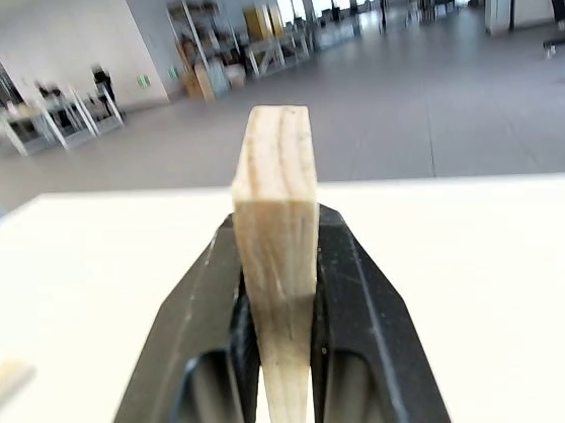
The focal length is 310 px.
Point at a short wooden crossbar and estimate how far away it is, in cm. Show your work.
Position in the image: (276, 169)
Opposite edges: (241, 264), (316, 264)
Span in the image = 316 - 241 = 75 px
Real span: about 1.5 cm
Depth = focal length * real span / span in the image = 310 * 1.5 / 75 = 6.2 cm
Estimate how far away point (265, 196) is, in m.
0.055
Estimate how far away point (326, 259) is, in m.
0.066
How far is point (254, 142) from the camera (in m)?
0.067
